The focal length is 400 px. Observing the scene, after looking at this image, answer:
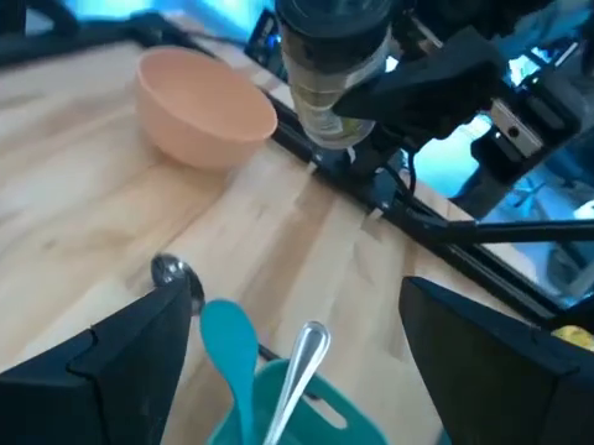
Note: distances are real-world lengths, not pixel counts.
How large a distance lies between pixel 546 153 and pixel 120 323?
0.221 m

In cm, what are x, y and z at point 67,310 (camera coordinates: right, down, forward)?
(-15.5, 6.0, 25.7)

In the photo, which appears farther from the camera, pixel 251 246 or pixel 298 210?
pixel 298 210

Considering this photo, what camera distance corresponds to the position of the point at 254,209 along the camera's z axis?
432 millimetres

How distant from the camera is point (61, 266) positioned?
276 millimetres

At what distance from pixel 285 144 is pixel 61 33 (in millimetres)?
300

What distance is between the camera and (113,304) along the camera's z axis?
0.278m

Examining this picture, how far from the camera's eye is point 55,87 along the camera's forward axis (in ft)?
1.304

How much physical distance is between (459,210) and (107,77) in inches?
22.91

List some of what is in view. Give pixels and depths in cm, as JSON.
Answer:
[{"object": "teal spoon", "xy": [234, 346], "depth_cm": 24.5}, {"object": "metal spoon", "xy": [293, 359], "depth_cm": 24.7}]

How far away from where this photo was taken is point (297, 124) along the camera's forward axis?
1.927ft

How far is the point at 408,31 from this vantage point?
0.789 ft

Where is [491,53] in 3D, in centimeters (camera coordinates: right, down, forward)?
(9.2, -8.1, 19.8)

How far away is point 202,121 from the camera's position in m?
0.465

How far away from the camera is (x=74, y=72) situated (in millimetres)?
430

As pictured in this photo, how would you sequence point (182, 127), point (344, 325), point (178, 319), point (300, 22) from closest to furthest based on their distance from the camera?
point (178, 319)
point (300, 22)
point (182, 127)
point (344, 325)

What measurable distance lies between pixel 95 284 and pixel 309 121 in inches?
7.68
